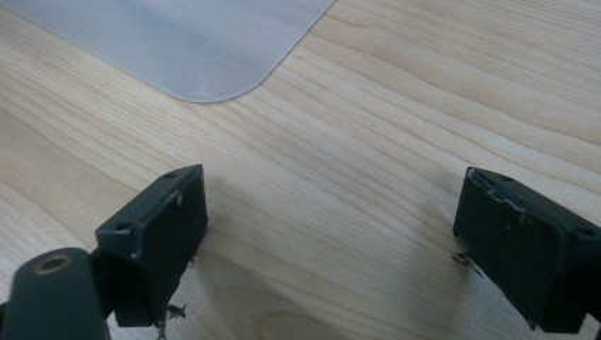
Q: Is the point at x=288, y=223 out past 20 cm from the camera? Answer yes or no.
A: No
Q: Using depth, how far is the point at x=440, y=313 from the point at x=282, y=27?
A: 13.1 cm
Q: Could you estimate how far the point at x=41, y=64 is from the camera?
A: 13.7 cm
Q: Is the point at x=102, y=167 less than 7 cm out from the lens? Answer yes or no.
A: No
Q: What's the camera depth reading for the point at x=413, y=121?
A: 11.7 cm
